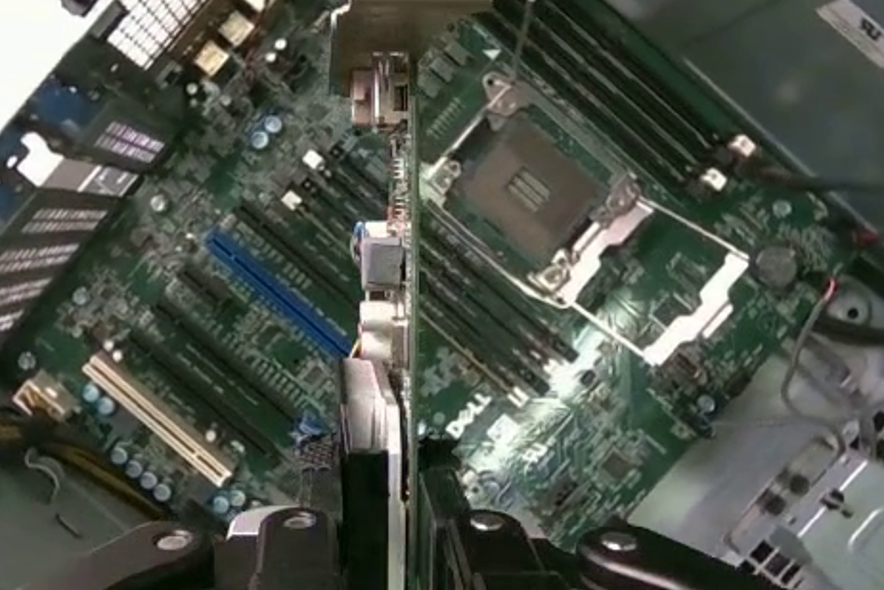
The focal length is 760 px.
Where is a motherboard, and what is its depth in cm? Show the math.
Position in the image: (611, 282)
Edge pixels: (167, 68), (653, 483)
Apparent span = sqrt((653 - 167)^2 + (483 - 68)^2) = 639 px
Actual span ≈ 30.2 cm
Depth = focal length * actual span / apparent span = 760 * 30.2 / 639 = 35.9 cm
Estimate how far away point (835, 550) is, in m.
0.285
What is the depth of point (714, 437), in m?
0.376
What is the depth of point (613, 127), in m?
0.357
